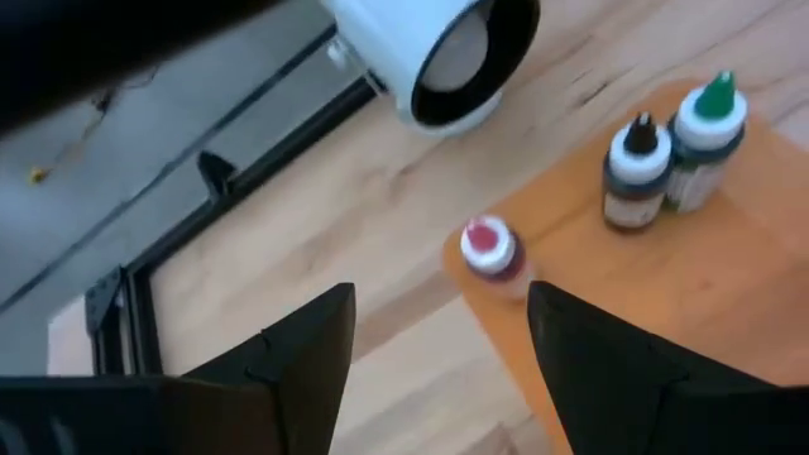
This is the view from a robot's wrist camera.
Determine how far the end effector tips are from the small bottle at 493,248. Measure in centimetres. Tell me briefly.

approx 11.4 centimeters

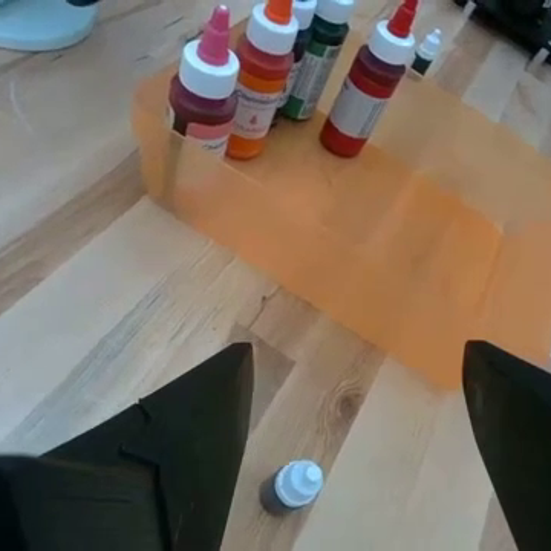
Determine how far the end effector tips are from the red cap at 403,31. Measure in centimetres. Tell me briefly.

approx 26.4 centimeters

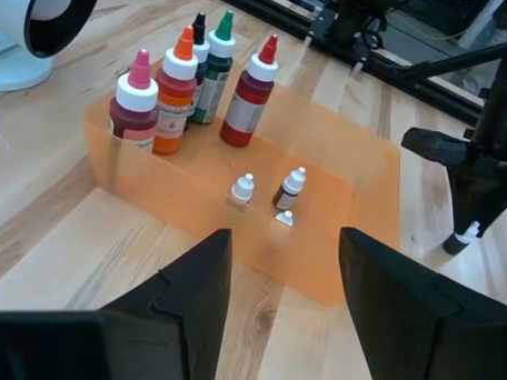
Determine how far the end effector tips are from the orange tray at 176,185. Measure in centimetres. Tell me briefly.

approx 16.5 centimeters

